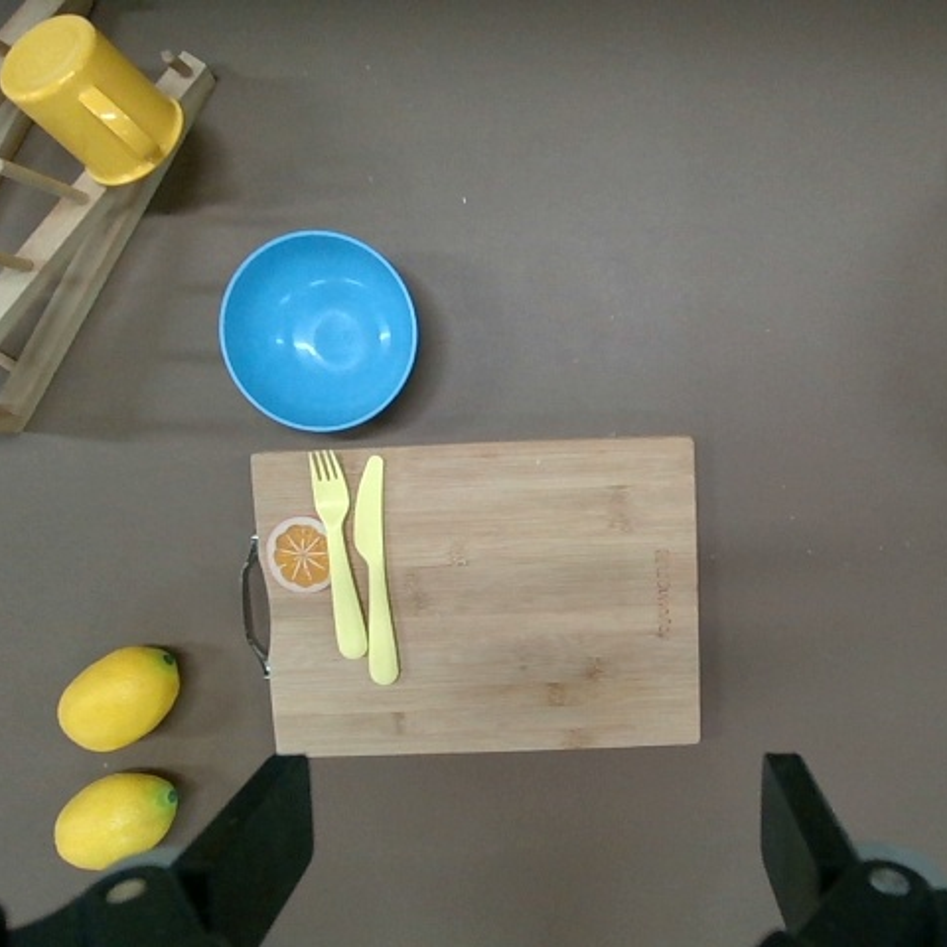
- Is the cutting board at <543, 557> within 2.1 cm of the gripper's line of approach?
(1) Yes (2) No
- 2
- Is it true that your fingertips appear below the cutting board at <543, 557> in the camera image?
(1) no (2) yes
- 2
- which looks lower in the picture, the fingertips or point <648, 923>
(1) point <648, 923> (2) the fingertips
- 1
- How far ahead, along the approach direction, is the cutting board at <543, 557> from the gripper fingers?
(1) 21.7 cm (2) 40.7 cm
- 2
